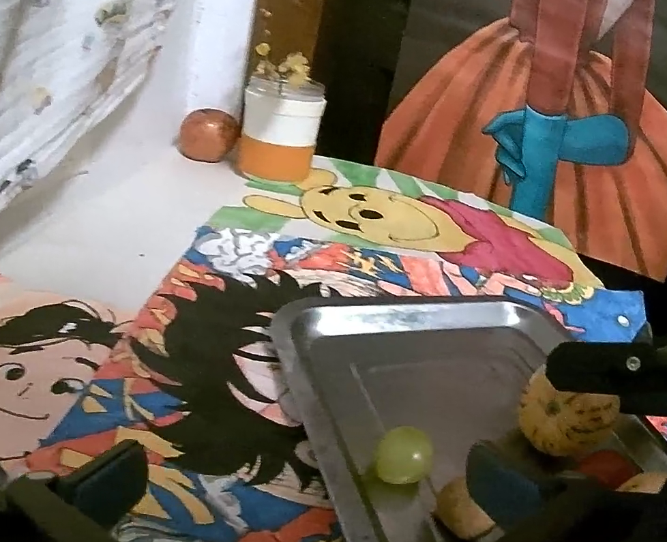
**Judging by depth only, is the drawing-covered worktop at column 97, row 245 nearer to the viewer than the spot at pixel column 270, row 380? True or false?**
False.

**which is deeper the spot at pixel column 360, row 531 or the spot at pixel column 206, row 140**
spot at pixel column 206, row 140

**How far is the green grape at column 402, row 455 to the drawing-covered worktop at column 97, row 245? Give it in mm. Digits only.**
258

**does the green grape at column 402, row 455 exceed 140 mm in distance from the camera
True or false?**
True.

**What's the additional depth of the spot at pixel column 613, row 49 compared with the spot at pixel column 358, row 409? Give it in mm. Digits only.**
421

